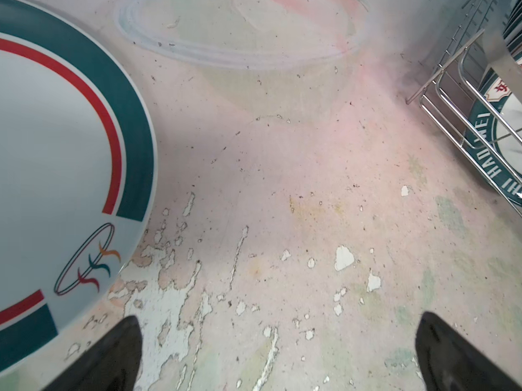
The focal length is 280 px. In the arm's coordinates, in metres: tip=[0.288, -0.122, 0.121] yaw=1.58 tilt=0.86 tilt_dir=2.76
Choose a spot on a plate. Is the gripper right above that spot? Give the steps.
Plate: pixel (22, 160)
Spot straight below the gripper: (207, 294)
Error right in the picture ~ -0.117 m
Error up in the picture ~ 0.076 m
Picture right, in the arm's axes = (cos(yaw), sin(yaw)) = (cos(1.58), sin(1.58)) = (-0.009, 1.000)
Picture up, in the arm's axes = (-sin(yaw), cos(yaw)) = (-1.000, -0.009)
Move = error right * picture right + error up * picture up = -0.117 * (-0.009, 1.000) + 0.076 * (-1.000, -0.009) = (-0.075, -0.118) m
Target = tip + move = (0.288, -0.122) + (-0.075, -0.118) = (0.213, -0.240) m
Length of the move = sqrt((-0.075)**2 + (-0.118)**2) = 0.140 m
Lined up (within 0.02 m)? 0.140 >= 0.02, so no
